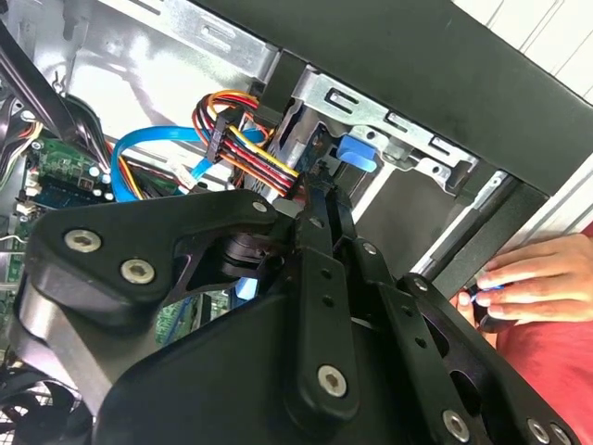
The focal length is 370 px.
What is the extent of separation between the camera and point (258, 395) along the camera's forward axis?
2.45 inches

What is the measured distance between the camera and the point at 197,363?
63 millimetres

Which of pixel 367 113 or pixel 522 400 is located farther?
pixel 367 113

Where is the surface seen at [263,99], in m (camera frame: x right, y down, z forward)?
(-0.011, -0.041, 0.126)

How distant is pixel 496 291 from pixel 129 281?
0.414 meters

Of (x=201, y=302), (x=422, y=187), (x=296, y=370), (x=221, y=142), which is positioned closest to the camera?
(x=296, y=370)

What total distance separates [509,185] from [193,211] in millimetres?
134

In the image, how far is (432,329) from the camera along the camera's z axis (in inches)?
4.22

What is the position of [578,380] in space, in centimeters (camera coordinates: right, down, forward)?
(40.9, 23.0, 52.3)

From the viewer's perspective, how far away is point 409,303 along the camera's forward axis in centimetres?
9.5

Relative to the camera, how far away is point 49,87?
6.27 inches

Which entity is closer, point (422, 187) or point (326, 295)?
point (326, 295)

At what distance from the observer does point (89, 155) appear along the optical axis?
0.227 metres

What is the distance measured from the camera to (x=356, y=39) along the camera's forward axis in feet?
0.379

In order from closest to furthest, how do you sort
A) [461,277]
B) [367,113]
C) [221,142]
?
[367,113], [221,142], [461,277]

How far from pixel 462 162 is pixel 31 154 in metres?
0.296

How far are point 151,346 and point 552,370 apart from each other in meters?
0.664

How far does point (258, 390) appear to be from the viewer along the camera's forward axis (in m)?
0.063

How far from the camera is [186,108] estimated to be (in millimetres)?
290

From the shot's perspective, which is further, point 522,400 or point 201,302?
point 201,302

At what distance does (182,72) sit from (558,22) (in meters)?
0.294

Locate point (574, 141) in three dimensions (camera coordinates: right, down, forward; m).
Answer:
(0.110, -0.031, 0.144)

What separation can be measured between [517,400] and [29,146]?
0.329 meters
